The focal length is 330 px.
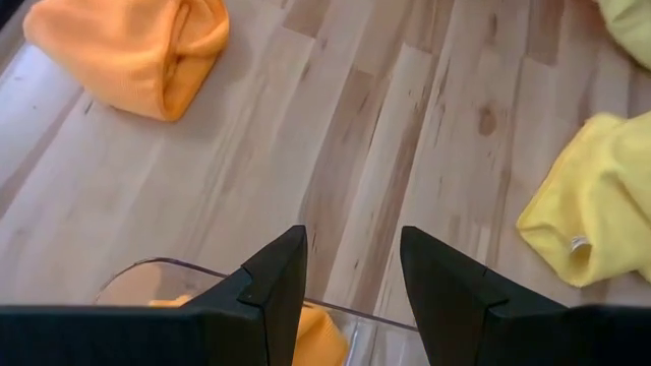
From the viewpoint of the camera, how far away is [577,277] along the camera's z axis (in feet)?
0.97

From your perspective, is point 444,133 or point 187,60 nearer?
point 187,60

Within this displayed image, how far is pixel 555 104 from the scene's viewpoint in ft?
1.18

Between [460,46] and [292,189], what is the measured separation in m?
0.25

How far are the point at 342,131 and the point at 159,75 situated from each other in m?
0.17

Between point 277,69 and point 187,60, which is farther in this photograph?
point 277,69

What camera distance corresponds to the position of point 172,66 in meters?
0.29

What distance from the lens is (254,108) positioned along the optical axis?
315 mm

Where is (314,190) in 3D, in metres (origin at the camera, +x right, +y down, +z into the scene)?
(-0.012, 0.004, 0.300)

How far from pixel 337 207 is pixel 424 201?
0.08 meters

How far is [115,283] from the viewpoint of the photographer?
260 mm

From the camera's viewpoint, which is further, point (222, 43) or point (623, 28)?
point (623, 28)

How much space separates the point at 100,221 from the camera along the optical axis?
0.889 feet

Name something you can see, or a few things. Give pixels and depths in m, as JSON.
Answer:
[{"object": "orange towel", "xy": [317, 336], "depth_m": 0.239}]

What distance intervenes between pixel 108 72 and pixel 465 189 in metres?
0.33

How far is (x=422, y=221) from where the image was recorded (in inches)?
11.99

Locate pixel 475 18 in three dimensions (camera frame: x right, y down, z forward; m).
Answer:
(0.171, -0.194, 0.378)

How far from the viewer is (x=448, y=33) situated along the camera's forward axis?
368mm
